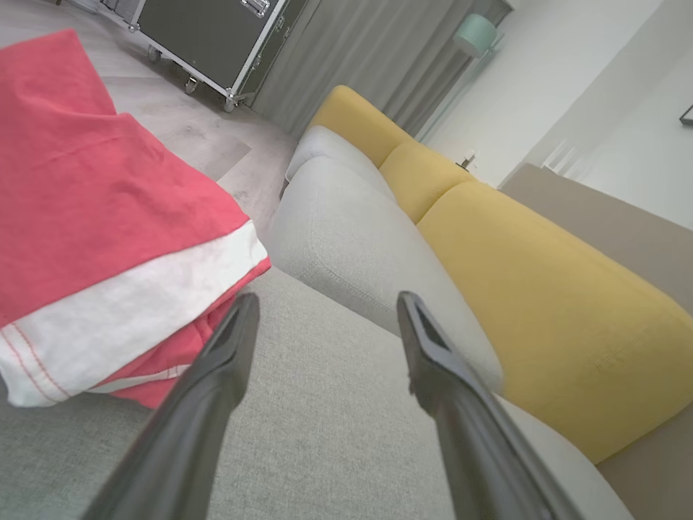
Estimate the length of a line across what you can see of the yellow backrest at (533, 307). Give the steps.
Actual size: about 110.6 cm
Opposite edges: (418, 223), (676, 412)
Apparent size = sqrt((676 - 418)^2 + (412 - 223)^2) = 320 px
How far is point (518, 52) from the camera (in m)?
2.431
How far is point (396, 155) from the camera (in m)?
2.474
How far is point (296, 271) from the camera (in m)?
0.653
